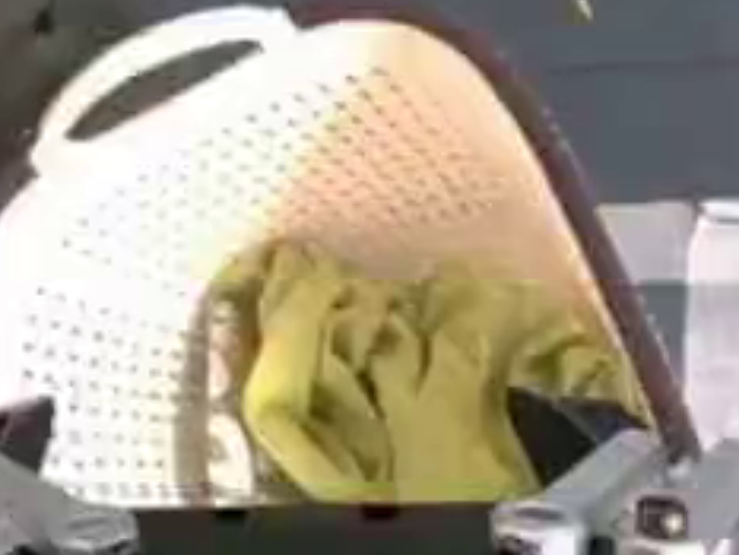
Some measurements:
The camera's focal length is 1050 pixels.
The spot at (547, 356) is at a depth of 497 millimeters.
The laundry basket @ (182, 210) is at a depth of 487 millimeters.
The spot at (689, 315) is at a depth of 511 millimeters.
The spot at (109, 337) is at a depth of 506 millimeters.
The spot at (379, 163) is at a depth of 473 millimeters.
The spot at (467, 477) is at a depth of 489 millimeters.
